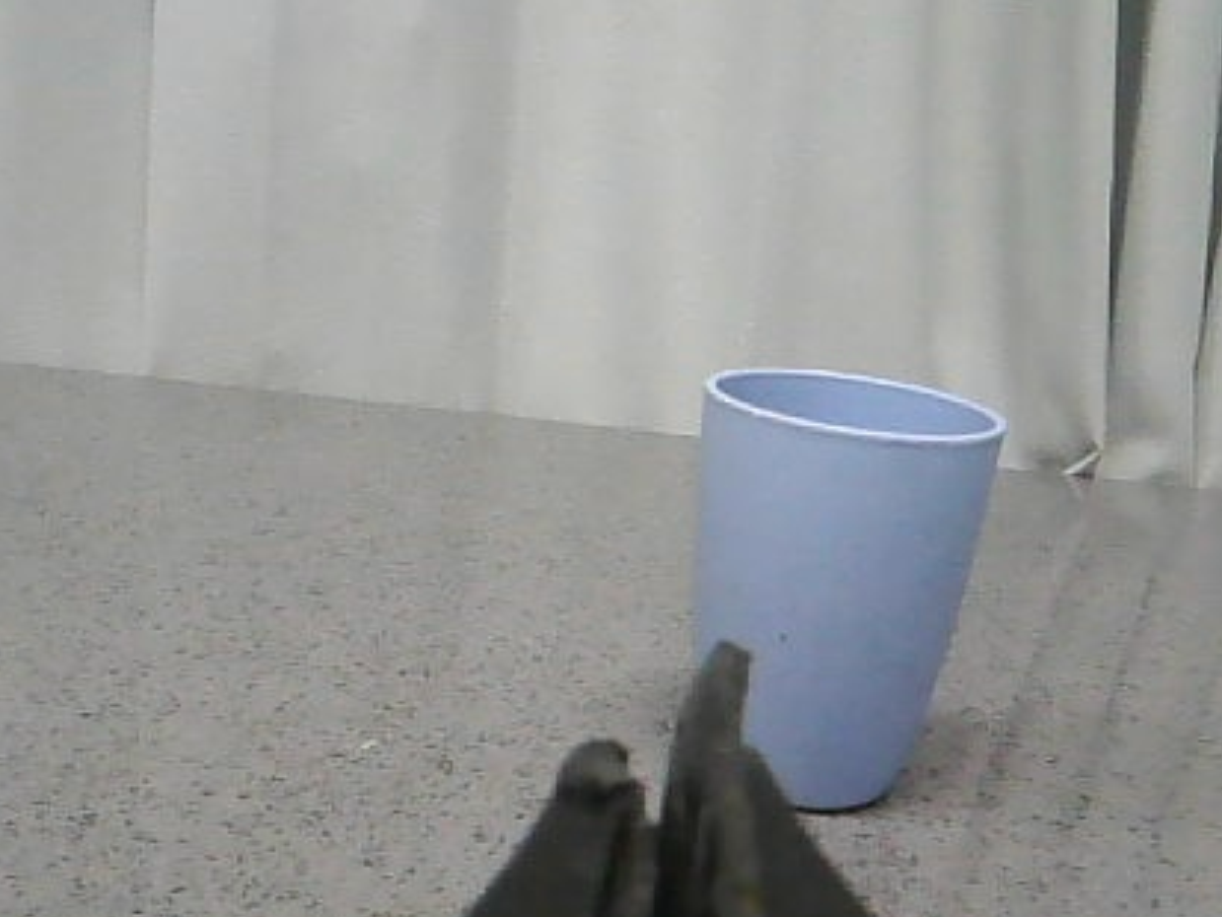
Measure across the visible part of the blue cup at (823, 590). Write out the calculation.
True size: about 6.8 cm
Edge pixels: (696, 573), (960, 610)
Apparent size = sqrt((960 - 696)^2 + (610 - 573)^2) = 267 px
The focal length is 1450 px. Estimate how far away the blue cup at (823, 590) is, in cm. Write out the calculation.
Distance from the camera = focal length * true size / apparent size = 1450 * 6.8 / 267 = 36.9 cm
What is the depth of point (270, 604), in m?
0.48
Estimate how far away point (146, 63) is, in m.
0.72
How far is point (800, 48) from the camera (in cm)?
74.2
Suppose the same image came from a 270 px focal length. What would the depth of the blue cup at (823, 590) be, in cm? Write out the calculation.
Distance from the camera = focal length * true size / apparent size = 270 * 6.8 / 267 = 6.9 cm
